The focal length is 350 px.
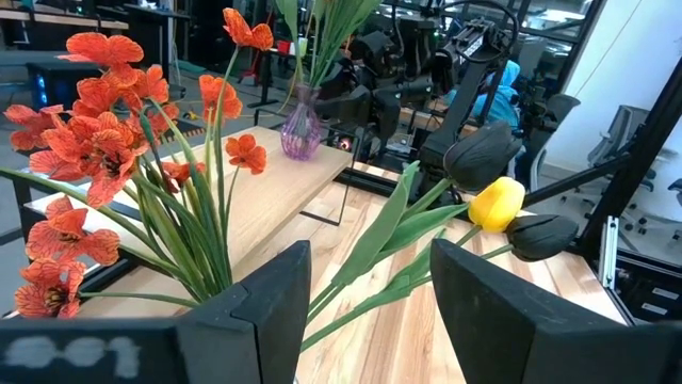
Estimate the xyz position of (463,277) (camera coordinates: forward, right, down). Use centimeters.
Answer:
(8.2, 2.8, 2.0)

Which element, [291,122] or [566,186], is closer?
[291,122]

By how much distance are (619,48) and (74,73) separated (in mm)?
5459

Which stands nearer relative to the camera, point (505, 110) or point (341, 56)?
point (341, 56)

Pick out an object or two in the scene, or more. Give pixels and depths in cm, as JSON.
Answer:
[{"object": "yellow tulip", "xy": [498, 203], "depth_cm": 26.6}]

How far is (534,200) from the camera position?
0.770 metres

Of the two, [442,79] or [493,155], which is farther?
[442,79]

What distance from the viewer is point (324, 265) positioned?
559mm

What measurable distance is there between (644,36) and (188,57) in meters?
5.672

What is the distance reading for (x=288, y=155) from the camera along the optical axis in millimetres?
540

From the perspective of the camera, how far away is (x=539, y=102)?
201.8 cm

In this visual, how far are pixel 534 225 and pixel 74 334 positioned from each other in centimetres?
27.6

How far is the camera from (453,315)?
8.8cm

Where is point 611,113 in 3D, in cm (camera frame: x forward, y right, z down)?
(404.1, 317.4, -96.5)

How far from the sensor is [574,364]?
0.159ft

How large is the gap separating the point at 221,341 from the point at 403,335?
1.491 ft

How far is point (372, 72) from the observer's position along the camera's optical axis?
0.465 metres

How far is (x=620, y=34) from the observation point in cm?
379.5
